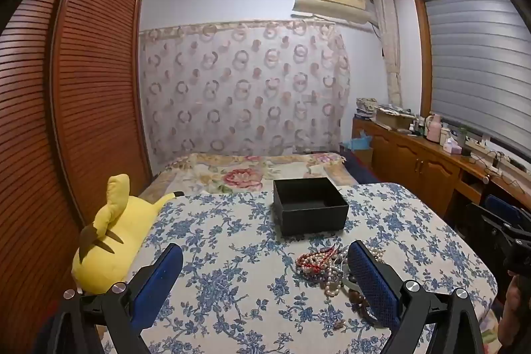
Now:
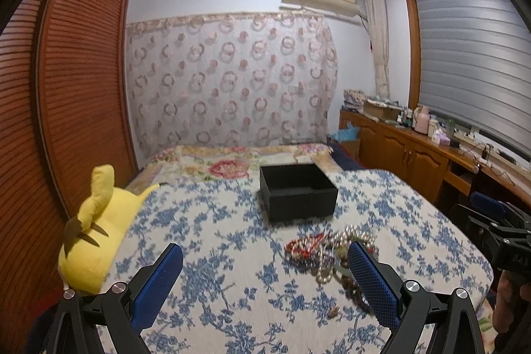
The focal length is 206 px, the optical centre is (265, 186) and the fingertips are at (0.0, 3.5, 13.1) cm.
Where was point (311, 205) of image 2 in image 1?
[322, 220]
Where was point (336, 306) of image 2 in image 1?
[342, 318]
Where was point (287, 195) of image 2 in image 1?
[300, 210]
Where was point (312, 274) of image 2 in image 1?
[321, 287]
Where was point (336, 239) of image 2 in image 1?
[345, 254]
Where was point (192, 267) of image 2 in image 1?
[207, 279]
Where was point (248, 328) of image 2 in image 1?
[259, 336]
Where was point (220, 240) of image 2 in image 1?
[235, 253]
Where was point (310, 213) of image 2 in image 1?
[321, 228]
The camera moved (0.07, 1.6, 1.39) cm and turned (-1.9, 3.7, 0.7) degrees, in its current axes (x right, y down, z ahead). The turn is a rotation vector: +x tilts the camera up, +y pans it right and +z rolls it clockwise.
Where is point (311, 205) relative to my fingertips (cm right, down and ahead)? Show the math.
Same point in image 1: (322, 220)
Lens distortion: small
Corrected for the turn = (322, 220) rotated by (1.9, -3.7, -0.7) degrees = (308, 212)
Parallax in y = 212 - 205 = 7 px, too small to triangulate
Estimated depth ≈ 36.2 cm
Right of the camera ≈ 8.1 cm
Down from the camera ≈ 3.5 cm
From the fingertips = (right, down, depth) - fingertips = (8.1, 3.5, 36.2) - (0.0, 3.5, 13.1) = (8.1, 0.0, 23.1) cm
Would the fingertips close on that exact spot? no
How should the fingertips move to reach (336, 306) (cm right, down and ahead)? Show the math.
Same point in image 1: (342, 318)
Lens distortion: too large to triangulate
Estimated depth ≈ 21.2 cm
Right of the camera ≈ 8.8 cm
Down from the camera ≈ 14.9 cm
From the fingertips = (right, down, depth) - fingertips = (8.8, 14.9, 21.2) - (0.0, 3.5, 13.1) = (8.8, 11.4, 8.1) cm
Would the fingertips close on that exact spot? no
